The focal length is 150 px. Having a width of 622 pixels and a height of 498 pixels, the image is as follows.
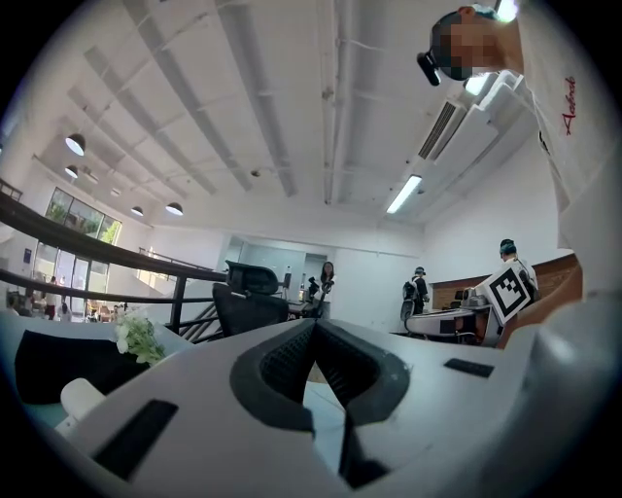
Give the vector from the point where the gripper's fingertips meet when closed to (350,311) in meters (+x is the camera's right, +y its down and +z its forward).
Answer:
(0.928, 1.592, 3.341)

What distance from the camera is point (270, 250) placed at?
540.8 cm

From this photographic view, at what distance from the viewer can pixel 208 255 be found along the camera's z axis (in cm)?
405.4

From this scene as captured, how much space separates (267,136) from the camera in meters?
2.349

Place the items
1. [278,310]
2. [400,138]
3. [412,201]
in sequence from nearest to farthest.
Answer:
[278,310]
[400,138]
[412,201]

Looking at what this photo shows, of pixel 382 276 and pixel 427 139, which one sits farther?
pixel 382 276

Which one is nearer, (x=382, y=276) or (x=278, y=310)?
(x=278, y=310)

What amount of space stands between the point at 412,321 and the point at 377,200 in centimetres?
406.7

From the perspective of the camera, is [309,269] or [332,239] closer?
[332,239]

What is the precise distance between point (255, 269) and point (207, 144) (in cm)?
388.5

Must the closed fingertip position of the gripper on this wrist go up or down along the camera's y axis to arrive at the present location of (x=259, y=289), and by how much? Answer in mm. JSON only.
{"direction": "down", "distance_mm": 178}

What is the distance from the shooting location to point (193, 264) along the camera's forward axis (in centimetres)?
400.3

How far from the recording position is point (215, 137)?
96.82 inches

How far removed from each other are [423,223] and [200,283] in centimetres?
571.4

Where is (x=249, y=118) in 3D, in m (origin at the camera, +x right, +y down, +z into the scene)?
(-1.199, -2.414, 2.093)

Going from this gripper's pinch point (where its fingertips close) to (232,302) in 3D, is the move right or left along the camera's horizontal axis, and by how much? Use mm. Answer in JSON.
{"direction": "left", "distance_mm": 478}

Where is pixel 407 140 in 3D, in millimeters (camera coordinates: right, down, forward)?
(1593, -1792, 1893)

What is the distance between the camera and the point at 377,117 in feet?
5.566

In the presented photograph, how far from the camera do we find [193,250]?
4104mm

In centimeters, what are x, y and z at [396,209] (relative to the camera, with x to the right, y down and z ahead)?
(182.4, -81.6, 292.7)

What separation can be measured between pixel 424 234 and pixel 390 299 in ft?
7.094

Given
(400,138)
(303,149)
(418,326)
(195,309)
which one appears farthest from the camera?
(303,149)

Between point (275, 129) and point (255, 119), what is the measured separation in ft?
1.632

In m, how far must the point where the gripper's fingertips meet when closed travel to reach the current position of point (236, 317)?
0.912

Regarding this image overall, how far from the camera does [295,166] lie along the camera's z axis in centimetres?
321.3

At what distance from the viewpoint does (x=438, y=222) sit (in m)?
3.131

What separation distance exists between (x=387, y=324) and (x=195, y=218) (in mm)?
6904
